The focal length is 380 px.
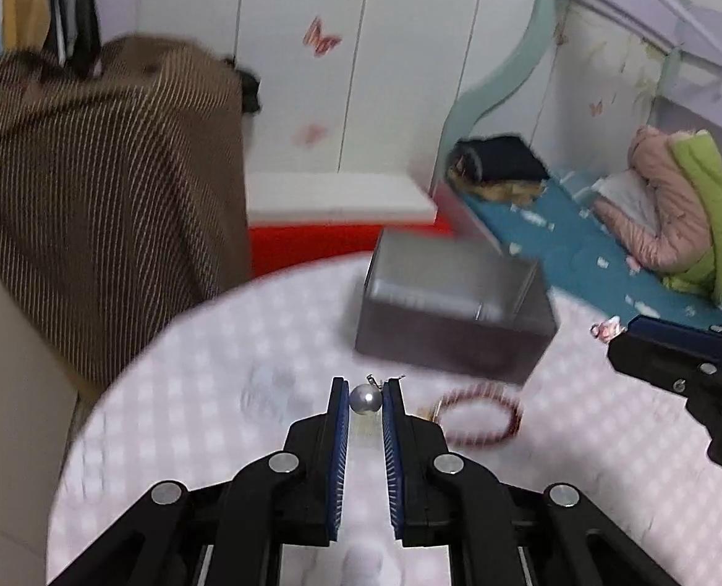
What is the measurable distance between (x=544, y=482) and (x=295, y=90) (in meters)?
1.265

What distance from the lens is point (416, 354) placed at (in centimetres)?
27.6

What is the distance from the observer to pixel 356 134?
4.190ft

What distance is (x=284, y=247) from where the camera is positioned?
110.6 cm

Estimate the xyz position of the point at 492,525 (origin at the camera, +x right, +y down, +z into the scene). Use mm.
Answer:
(25, 45, 60)

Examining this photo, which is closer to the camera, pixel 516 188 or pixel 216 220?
pixel 216 220

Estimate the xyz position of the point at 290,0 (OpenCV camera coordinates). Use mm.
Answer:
(-224, -916, 915)

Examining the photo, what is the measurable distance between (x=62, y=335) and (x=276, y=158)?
91.8 cm

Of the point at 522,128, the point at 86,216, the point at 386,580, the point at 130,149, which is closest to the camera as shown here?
the point at 386,580

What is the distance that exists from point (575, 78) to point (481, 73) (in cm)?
45.9

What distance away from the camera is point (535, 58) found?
113.4 centimetres

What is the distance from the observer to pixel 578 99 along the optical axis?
4.203 feet

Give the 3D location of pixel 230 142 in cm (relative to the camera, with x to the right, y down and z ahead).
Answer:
(-29.6, -34.1, 77.7)

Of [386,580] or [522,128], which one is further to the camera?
[522,128]

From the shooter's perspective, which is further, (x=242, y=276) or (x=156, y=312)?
(x=242, y=276)

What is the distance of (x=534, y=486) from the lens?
0.707 ft

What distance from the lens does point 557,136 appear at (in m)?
1.392

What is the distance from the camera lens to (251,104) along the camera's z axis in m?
1.000

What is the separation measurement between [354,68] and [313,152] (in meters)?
0.340

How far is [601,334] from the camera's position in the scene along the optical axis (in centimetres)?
14.5

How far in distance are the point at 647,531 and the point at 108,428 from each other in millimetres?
399

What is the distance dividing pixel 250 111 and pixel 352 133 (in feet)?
1.310

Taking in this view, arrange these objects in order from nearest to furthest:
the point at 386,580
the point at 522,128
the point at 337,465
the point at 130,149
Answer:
1. the point at 337,465
2. the point at 386,580
3. the point at 130,149
4. the point at 522,128
